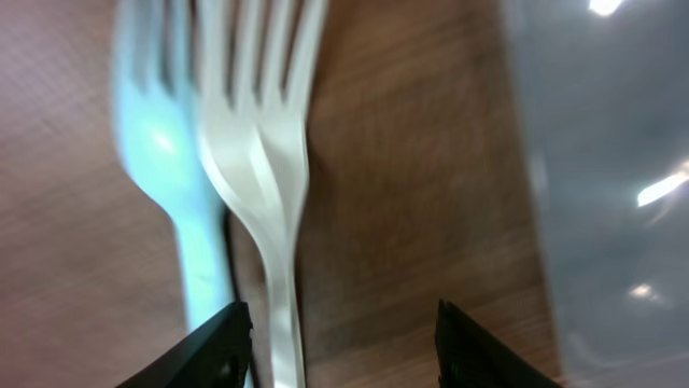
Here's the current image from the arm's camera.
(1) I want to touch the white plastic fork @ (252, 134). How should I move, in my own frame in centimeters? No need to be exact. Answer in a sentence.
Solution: The TCP reaches the white plastic fork @ (252, 134) after a tool-frame translation of 2 centimeters left, 5 centimeters up and 1 centimeter forward.
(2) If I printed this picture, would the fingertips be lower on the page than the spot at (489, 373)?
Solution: No.
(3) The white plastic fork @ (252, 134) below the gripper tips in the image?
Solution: No.
